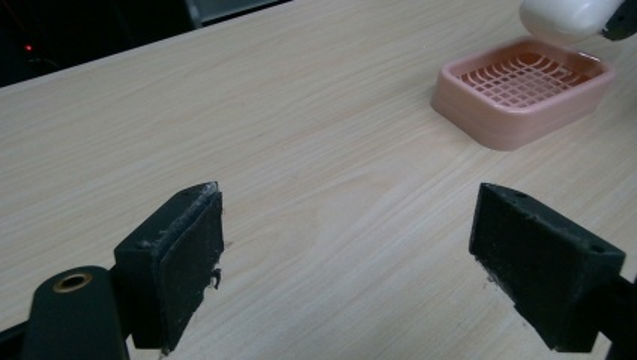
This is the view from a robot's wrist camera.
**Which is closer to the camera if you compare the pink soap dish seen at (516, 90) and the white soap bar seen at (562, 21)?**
white soap bar

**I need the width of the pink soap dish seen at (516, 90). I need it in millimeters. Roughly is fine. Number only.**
125

